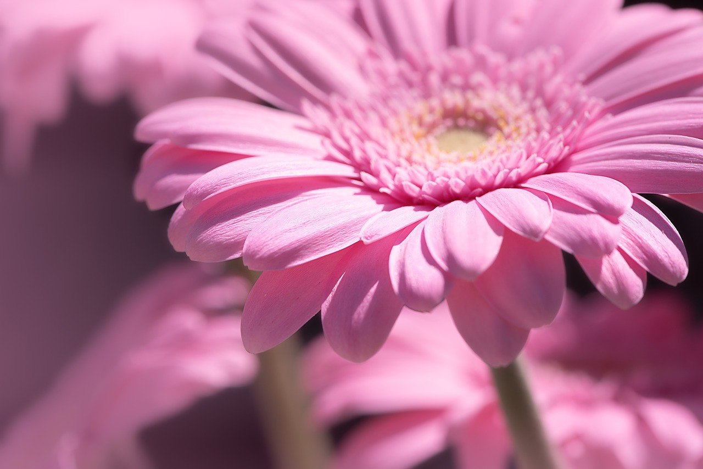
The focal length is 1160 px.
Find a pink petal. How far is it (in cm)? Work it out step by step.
Position in the image: (230, 127)
Edge pixels: (143, 120), (320, 137)
Size in the image = sqrt((320 - 143)^2 + (137 - 120)^2) = 178 px
True size: about 2.6 cm
Depth = focal length * true size / size in the image = 1160 * 2.6 / 178 = 16.9 cm
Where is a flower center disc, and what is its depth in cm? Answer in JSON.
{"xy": [461, 140], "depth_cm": 19.9}
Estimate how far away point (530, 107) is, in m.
0.188
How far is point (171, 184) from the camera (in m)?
0.162
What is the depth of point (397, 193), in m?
0.163
